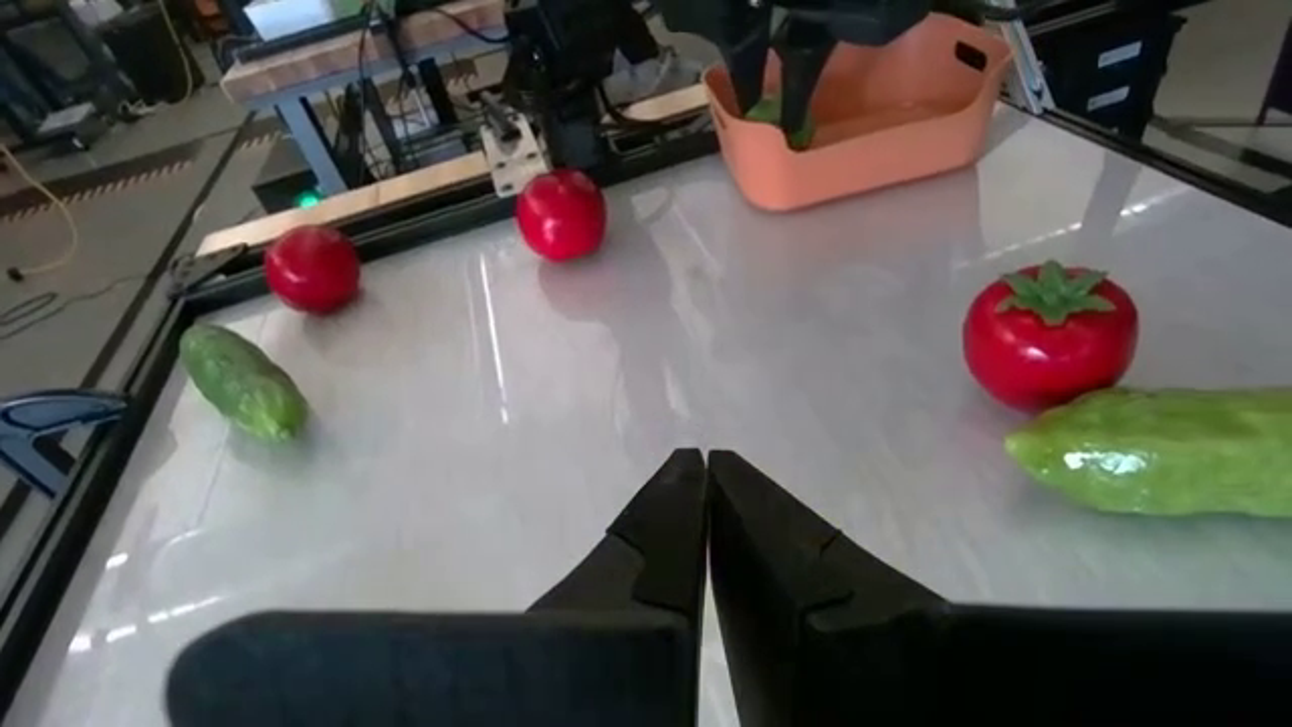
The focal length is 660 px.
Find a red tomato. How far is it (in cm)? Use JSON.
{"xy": [558, 202], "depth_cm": 47.1}
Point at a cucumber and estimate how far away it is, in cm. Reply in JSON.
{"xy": [245, 384], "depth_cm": 39.7}
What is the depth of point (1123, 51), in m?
0.63
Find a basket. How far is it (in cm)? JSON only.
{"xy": [903, 99], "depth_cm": 53.8}
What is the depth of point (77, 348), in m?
2.33
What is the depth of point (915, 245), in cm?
43.1
